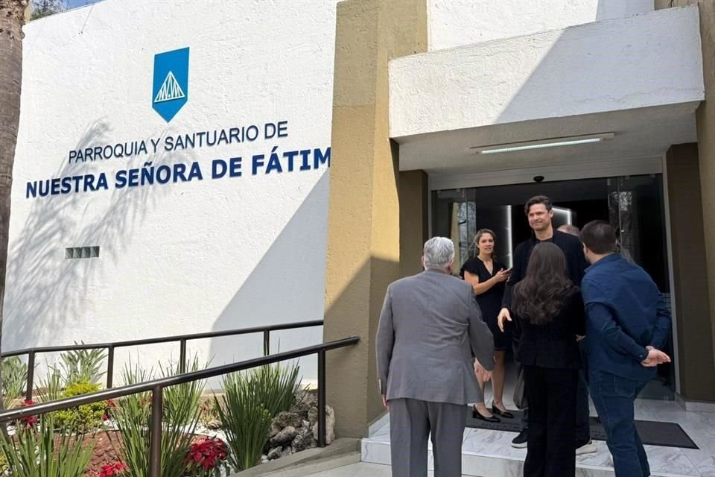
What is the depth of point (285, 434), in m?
4.30
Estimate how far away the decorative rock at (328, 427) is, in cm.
432.6
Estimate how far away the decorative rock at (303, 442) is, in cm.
428.5
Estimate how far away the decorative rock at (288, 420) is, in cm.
449.4
